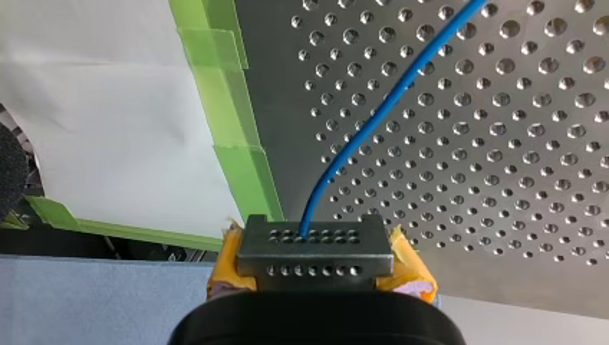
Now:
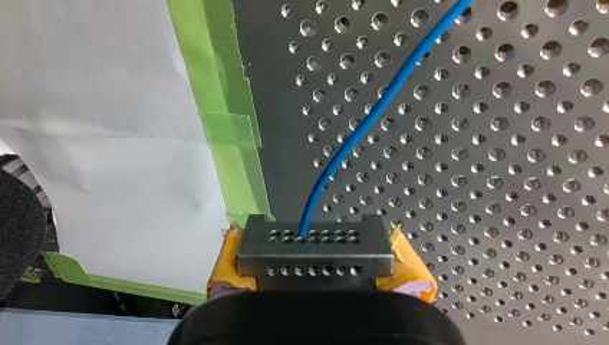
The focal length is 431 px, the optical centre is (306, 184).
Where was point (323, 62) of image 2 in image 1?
out of view
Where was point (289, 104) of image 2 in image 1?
[276, 16]
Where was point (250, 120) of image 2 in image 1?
[234, 36]
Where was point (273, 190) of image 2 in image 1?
[262, 119]
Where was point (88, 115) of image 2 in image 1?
[60, 42]
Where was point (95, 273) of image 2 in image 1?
[83, 218]
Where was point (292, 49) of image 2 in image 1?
out of view
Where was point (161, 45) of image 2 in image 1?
out of view
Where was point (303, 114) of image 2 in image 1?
[292, 28]
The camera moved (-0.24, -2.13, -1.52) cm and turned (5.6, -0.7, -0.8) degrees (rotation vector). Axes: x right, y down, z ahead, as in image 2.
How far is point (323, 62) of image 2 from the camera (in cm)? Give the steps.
Match in image 1: out of view, so can't triangulate
Estimated depth ≈ 24.9 cm
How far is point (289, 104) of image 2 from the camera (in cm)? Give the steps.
Match in image 1: (276, 16)
Lens distortion: small
Without the rotation = (276, 16) rotated by (-5.6, 0.7, 0.8) degrees = (284, 63)
Disparity in y = 63 - 104 = -41 px
Pixels from centre = 63 - 184 = -121 px
Depth = (focal length · move down - pixels from centre · move ahead) / disparity = (431 · (-2.13) - (-121) · (-1.52)) / (-41) = (-918.03 - 183.92) / (-41) = -1101.95 / (-41) = 26.9 cm
